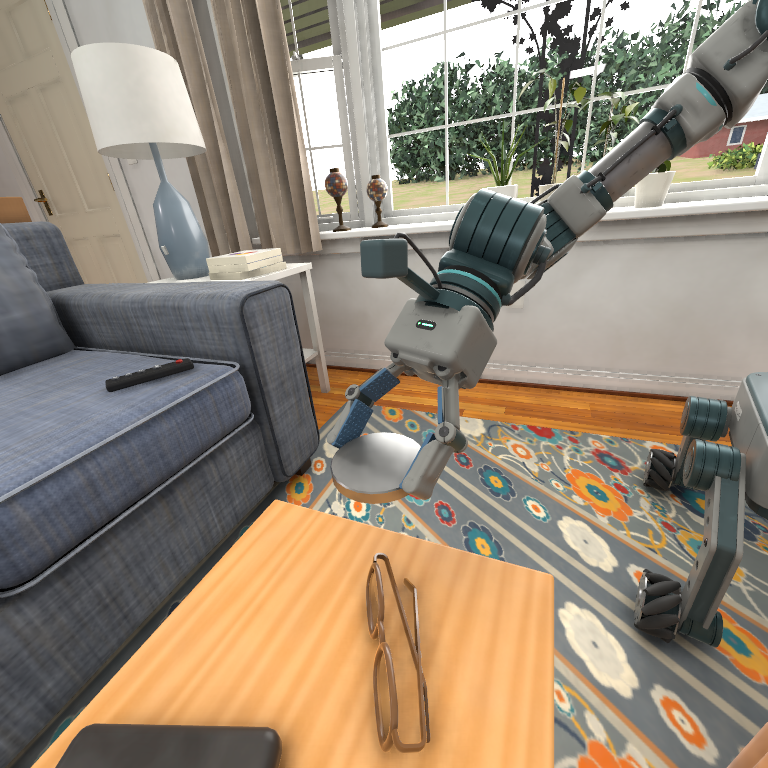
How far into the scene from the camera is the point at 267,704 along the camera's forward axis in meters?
0.26

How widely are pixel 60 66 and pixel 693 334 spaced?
10.532 ft

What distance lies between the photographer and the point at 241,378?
0.87m

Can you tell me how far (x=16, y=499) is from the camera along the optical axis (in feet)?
1.65

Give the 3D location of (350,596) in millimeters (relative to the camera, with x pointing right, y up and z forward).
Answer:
(-30, -193, 327)

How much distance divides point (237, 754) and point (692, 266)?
165.2 cm

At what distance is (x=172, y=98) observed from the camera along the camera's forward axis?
1123 mm

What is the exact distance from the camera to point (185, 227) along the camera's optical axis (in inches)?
51.05

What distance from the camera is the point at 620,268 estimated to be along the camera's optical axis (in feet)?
4.31

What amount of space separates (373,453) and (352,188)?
1.76 metres

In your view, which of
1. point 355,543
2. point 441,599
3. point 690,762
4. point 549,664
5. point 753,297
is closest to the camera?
point 549,664

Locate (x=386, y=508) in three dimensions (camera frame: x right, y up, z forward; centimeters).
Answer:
(0.7, -35.6, 103.0)

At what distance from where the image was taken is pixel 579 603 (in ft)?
2.45

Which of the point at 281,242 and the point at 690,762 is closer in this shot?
the point at 690,762

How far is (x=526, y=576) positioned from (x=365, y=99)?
6.194 feet

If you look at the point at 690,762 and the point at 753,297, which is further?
the point at 753,297

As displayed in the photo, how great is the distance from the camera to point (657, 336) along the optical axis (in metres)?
1.36

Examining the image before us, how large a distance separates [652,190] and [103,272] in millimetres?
3062

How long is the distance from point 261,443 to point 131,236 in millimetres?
1990

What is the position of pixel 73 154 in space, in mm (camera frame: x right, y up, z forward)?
(-1806, 1335, 2094)

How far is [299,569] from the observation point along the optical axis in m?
0.36

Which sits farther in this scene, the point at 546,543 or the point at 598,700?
the point at 546,543

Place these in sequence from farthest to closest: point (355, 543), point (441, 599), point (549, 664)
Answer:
point (355, 543), point (441, 599), point (549, 664)
